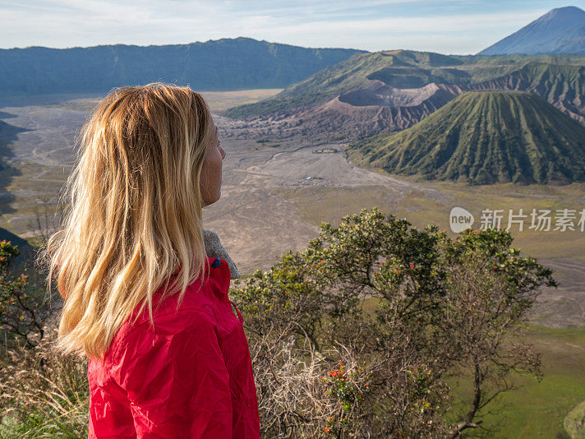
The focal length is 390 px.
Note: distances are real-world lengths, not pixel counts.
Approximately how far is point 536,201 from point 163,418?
46251mm

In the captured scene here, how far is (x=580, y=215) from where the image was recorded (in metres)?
35.5

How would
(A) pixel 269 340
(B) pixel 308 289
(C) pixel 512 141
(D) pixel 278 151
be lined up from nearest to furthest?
(A) pixel 269 340
(B) pixel 308 289
(C) pixel 512 141
(D) pixel 278 151

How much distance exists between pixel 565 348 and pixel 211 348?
20432 mm

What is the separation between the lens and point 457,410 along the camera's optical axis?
36.8 feet

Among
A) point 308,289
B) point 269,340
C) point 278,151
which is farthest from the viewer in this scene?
point 278,151

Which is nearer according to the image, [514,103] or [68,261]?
[68,261]

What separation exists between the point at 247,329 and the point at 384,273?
3.32m

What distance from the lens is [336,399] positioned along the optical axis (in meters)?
3.83

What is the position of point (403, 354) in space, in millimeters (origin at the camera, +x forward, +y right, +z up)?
(6043, 1747, -2134)

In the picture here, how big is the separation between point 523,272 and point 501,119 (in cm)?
5586

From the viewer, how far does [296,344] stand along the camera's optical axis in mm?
9814

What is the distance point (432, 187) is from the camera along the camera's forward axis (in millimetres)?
46074

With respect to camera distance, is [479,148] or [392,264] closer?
[392,264]

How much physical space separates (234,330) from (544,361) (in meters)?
18.3

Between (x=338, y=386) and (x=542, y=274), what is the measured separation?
7.20 m

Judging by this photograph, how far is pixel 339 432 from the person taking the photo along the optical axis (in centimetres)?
346

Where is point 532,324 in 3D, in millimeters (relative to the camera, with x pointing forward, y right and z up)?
(18859, 11961, -5212)

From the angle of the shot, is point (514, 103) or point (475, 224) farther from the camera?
point (514, 103)

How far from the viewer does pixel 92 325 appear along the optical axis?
3.75ft

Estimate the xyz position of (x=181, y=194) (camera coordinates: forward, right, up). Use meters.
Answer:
(1.18, -0.34, 0.08)

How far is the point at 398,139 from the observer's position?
59189 mm

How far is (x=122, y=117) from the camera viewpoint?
47.3 inches
